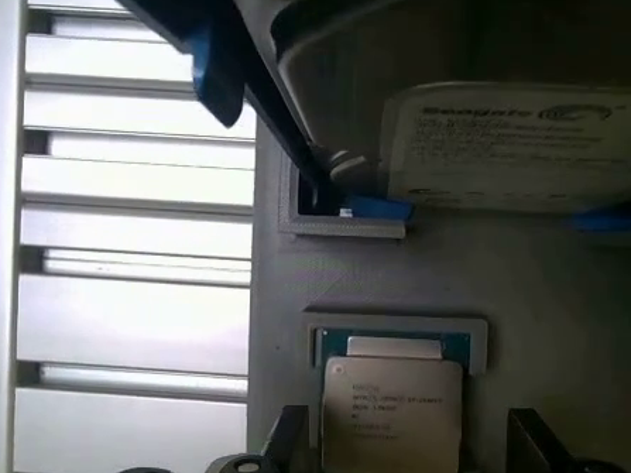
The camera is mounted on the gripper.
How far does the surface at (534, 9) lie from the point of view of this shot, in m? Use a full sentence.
Looking through the camera, the surface at (534, 9) is about 0.041 m away.
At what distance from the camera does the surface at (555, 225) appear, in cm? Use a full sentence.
From the viewpoint of this photo, the surface at (555, 225) is 17.1 cm away.
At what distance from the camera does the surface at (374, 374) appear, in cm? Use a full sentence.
From the viewpoint of this photo, the surface at (374, 374) is 16.5 cm away.
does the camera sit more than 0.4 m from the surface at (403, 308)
Nope
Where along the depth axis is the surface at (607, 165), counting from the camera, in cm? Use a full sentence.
In this image, the depth of the surface at (607, 165) is roughly 9.2 cm.
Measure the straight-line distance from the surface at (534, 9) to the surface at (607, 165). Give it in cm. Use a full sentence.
As the crow flies, the surface at (534, 9) to the surface at (607, 165) is 6.2 cm.
